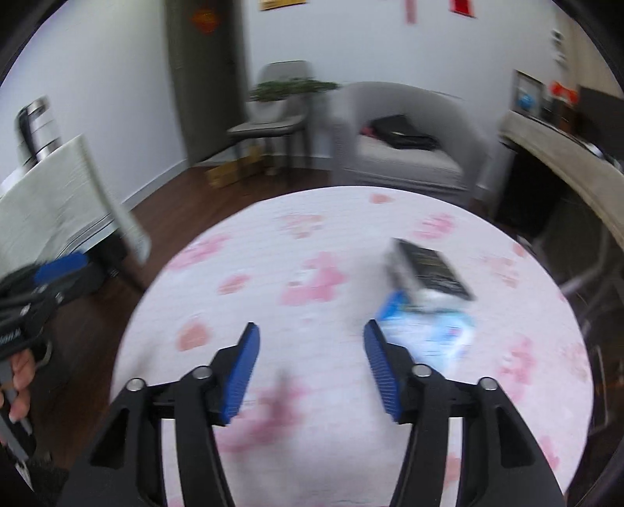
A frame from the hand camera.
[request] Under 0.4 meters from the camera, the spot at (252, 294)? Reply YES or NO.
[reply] YES
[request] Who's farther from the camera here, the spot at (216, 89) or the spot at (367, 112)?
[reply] the spot at (216, 89)
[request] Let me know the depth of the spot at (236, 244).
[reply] 0.256 meters
